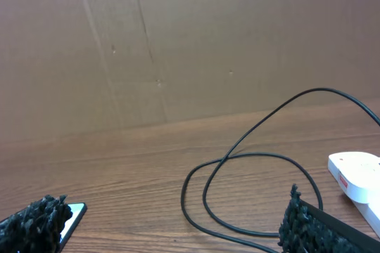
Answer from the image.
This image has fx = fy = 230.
* **the strip at (368, 178) lateral side vs the fingertips:** right
* **remaining end effector advance to the strip at (368, 178):** 5 inches
